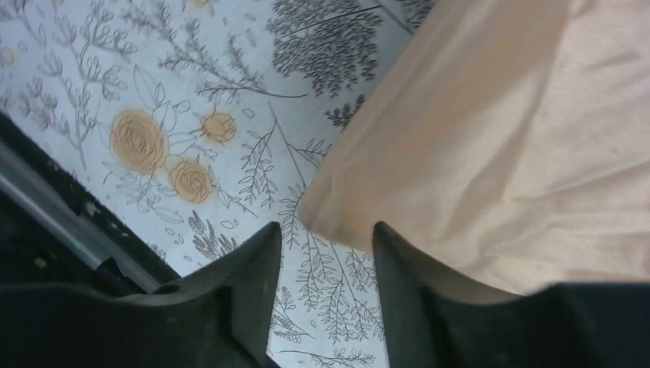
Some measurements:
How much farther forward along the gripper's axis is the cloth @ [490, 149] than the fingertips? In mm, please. around 34 mm
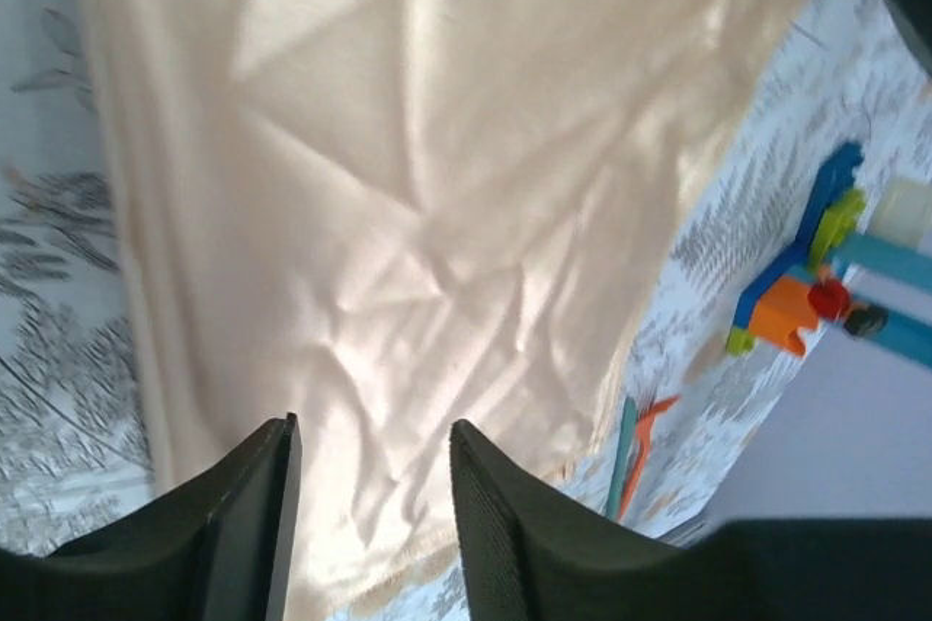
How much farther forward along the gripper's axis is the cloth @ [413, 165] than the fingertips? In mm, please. around 64 mm
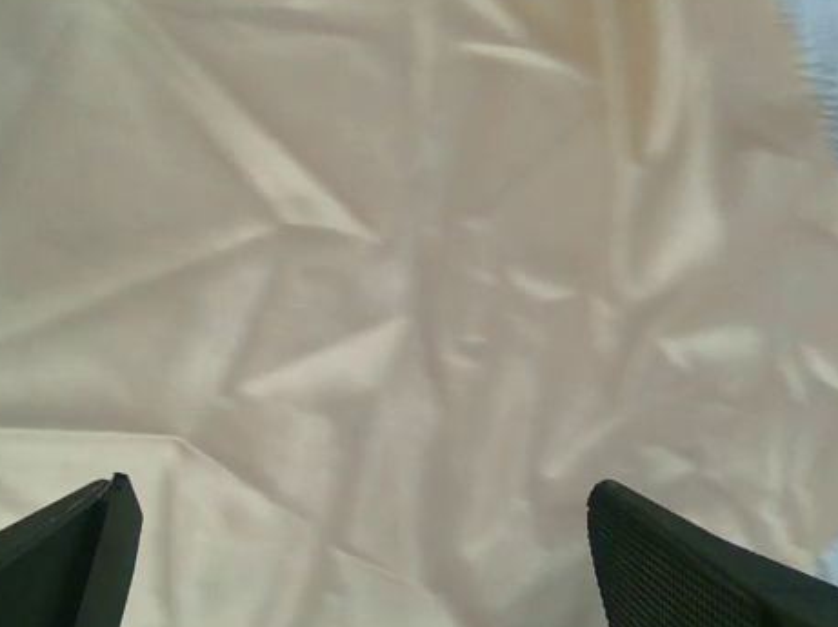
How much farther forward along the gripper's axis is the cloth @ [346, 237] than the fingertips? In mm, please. around 148 mm
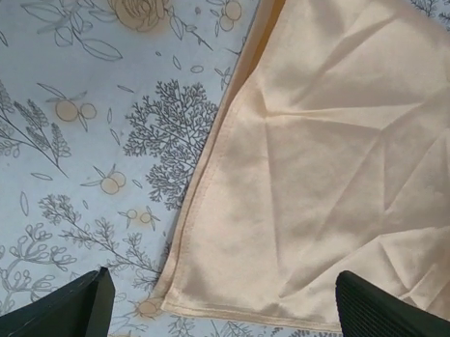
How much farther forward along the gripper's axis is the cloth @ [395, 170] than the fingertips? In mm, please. around 153 mm
